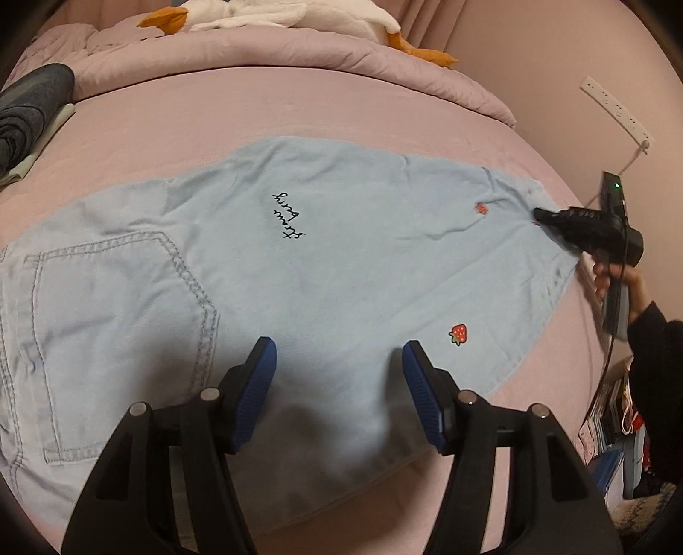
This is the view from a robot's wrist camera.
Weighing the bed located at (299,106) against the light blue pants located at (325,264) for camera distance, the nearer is the light blue pants.
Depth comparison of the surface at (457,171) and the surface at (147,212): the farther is the surface at (457,171).
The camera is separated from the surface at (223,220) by 12.5 cm.
